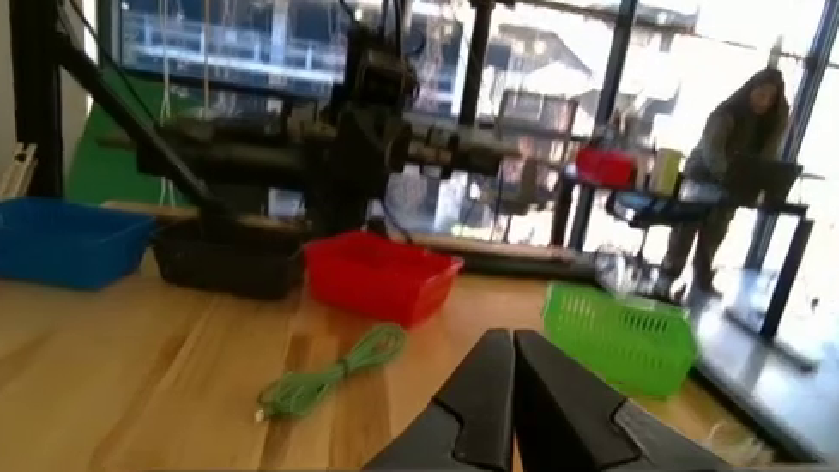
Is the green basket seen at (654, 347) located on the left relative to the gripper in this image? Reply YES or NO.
NO

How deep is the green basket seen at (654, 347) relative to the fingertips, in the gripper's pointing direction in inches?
About 14.1 inches along the axis.

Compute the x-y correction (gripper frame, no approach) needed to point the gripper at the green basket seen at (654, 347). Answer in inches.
Shift 6.5 inches right and 8.2 inches down.

